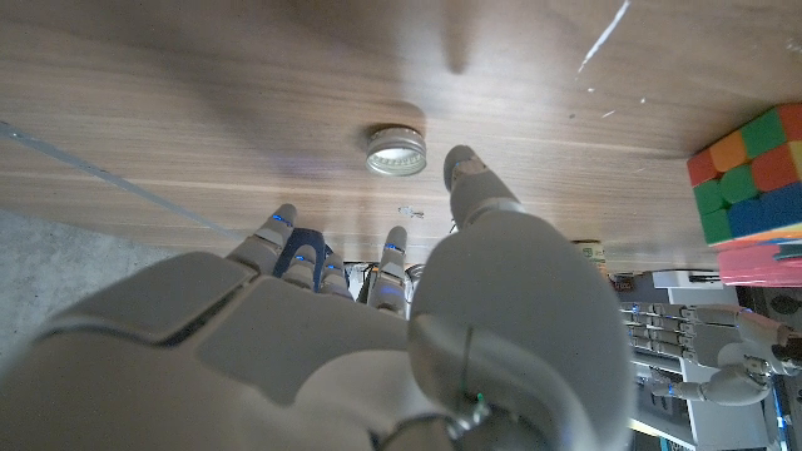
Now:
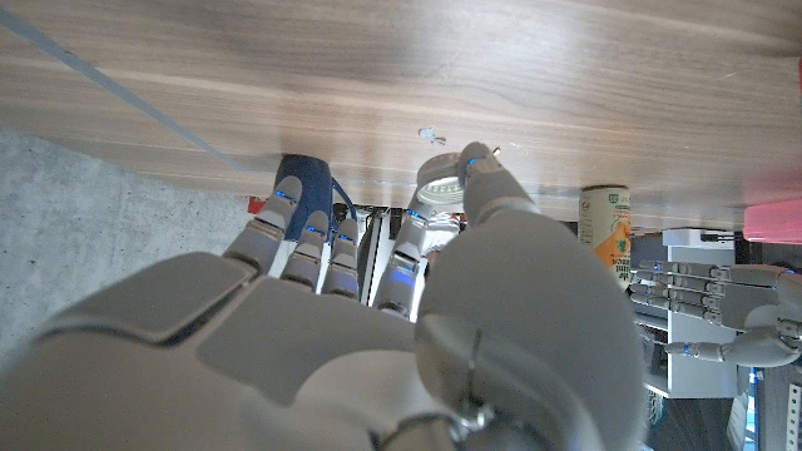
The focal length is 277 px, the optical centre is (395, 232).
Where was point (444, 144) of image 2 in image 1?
[422, 218]
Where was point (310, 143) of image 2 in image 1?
[304, 219]
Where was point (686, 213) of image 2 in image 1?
[665, 258]
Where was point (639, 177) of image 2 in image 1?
[605, 233]
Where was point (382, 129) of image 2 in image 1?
[367, 208]
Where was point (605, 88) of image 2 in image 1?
[545, 179]
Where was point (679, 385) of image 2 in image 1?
[706, 436]
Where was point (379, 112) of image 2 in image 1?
[361, 198]
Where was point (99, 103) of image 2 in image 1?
[121, 199]
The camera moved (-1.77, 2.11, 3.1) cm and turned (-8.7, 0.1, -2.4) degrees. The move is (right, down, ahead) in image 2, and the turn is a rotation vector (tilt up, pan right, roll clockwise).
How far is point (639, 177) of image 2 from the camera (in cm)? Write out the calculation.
Match in image 1: (605, 233)
Lens distortion: small
Without the rotation = (605, 233) rotated by (8.7, -0.1, 2.4) degrees = (607, 200)
Disparity in x = 607 − 639 = -32 px
Pixels from centre = 607 − 395 = 212 px
Depth = (focal length × move right − pixels from centre × move ahead) ÷ disparity = (277 × (-1.77) − 212 × 3.1) ÷ (-32) = (-490.29 − 657.2) ÷ (-32) = -1147.49 ÷ (-32) = 35.9 cm
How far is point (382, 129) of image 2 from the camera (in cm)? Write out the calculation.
Match in image 1: (367, 208)
Lens distortion: small, but non-square pixels can throw off triangulation
Estimated depth ≈ 27.3 cm
